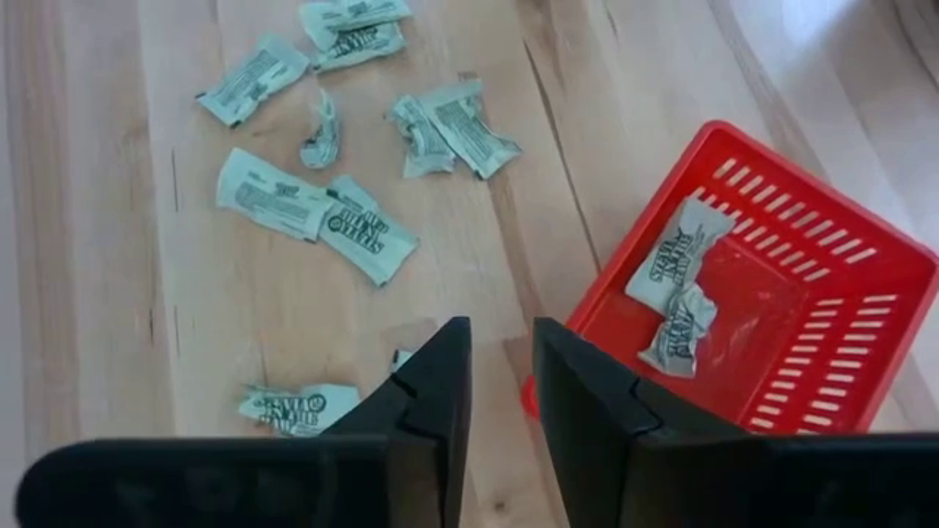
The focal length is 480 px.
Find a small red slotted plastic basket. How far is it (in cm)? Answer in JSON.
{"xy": [816, 277], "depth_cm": 23.6}
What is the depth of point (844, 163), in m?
0.266
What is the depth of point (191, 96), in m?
0.271
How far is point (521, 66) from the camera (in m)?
0.278
